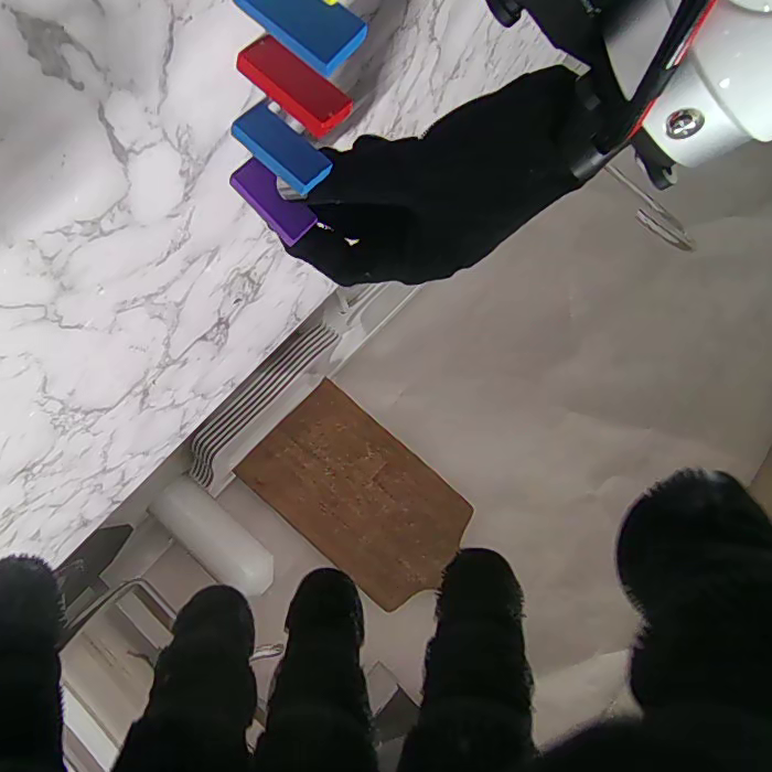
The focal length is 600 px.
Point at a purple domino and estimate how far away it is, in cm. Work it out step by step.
Location: (290, 218)
Endpoints: (241, 165), (303, 234)
Size in the image = sqrt((303 - 241)**2 + (234 - 165)**2) = 93 px
Actual size ~ 4.3 cm
Depth = focal length * actual size / size in the image = 600 * 4.3 / 93 = 27.7 cm
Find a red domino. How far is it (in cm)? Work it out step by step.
Location: (296, 86)
Endpoints: (248, 46), (339, 122)
Size in the image = sqrt((339 - 248)**2 + (122 - 46)**2) = 119 px
Actual size ~ 4.5 cm
Depth = focal length * actual size / size in the image = 600 * 4.5 / 119 = 22.7 cm
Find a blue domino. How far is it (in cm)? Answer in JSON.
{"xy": [310, 36], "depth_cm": 19.9}
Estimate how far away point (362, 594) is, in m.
0.72
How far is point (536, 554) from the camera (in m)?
0.74
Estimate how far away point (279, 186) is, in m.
0.29
